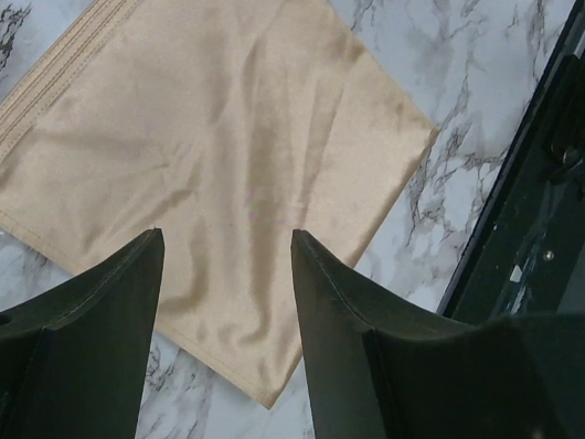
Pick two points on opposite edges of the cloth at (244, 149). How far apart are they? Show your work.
Real size ≈ 25.4 cm
Edge pixels: (68, 31), (371, 235)
Size in the image = √((371 − 68)² + (235 − 31)²) = 365 px
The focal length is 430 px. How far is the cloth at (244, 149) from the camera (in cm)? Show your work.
Distance = focal length × real size ÷ size in the image = 430 × 25.4 ÷ 365 = 29.9 cm
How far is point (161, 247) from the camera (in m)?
0.150
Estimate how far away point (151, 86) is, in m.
0.267
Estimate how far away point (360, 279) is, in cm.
9.8
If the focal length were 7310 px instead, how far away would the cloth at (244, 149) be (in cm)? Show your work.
Distance = focal length × real size ÷ size in the image = 7310 × 25.4 ÷ 365 = 508.7 cm
